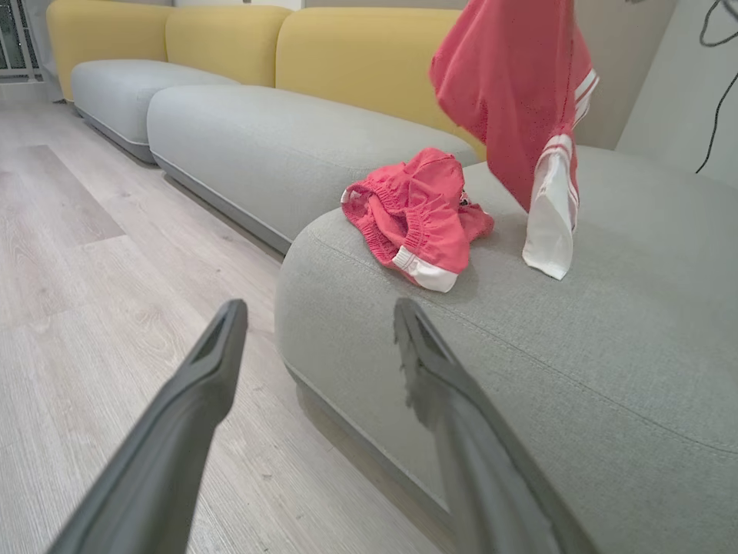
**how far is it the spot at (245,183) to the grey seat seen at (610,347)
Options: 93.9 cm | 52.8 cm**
93.9 cm

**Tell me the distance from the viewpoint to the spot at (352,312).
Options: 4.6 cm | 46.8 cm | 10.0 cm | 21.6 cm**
46.8 cm

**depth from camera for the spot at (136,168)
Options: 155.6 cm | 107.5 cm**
155.6 cm

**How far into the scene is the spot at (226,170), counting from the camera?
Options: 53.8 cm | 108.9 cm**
108.9 cm

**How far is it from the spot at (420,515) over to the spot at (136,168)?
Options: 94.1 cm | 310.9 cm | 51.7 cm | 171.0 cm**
171.0 cm

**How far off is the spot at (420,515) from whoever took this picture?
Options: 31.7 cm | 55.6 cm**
55.6 cm

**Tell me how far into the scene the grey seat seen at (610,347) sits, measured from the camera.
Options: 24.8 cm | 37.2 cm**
37.2 cm

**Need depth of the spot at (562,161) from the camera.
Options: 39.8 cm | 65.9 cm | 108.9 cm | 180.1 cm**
39.8 cm

